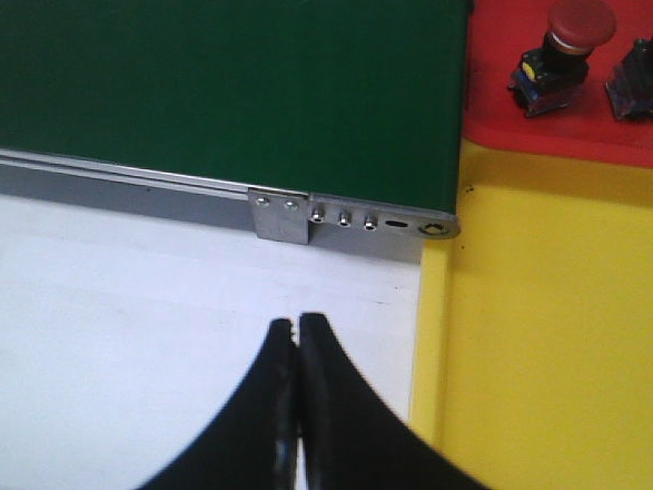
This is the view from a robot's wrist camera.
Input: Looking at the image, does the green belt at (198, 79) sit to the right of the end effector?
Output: No
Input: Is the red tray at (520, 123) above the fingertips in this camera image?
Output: Yes.
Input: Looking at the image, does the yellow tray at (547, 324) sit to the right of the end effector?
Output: Yes
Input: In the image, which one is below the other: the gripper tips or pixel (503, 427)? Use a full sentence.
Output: Pixel (503, 427) appears below the gripper tips in the image.
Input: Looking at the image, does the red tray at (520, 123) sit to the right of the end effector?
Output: Yes
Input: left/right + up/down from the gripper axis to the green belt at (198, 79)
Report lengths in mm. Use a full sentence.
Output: The alignment correction needed for the green belt at (198, 79) in the end effector's frame is 60 millimetres left and 30 millimetres up.
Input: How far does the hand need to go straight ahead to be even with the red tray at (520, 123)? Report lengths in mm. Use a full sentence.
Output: Looking down the gripper's axis, the fingertips are behind the red tray at (520, 123) by 276 millimetres.
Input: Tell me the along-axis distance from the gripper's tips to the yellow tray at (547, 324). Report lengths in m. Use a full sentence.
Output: Looking down the gripper's axis, the fingertips are behind the yellow tray at (547, 324) by 0.181 metres.
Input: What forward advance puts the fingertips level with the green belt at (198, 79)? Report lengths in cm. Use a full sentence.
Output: The gripper's remaining advance to be level with the green belt at (198, 79) is 22.6 centimetres.
